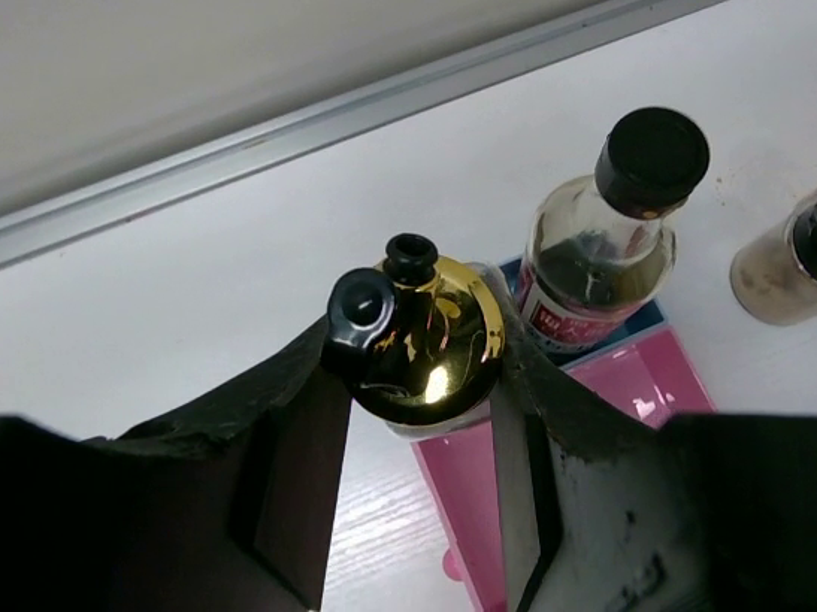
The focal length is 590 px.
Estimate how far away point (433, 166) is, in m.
0.462
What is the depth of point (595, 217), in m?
0.217
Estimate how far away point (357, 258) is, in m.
0.439
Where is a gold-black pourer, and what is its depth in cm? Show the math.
Pixel: (418, 339)
Edge pixels: (351, 271), (482, 402)
Span in the image = sqrt((482 - 351)^2 + (402 - 271)^2) = 185 px
True span: about 3.9 cm
Distance from the camera = focal length * true span / span in the image = 590 * 3.9 / 185 = 12.4 cm
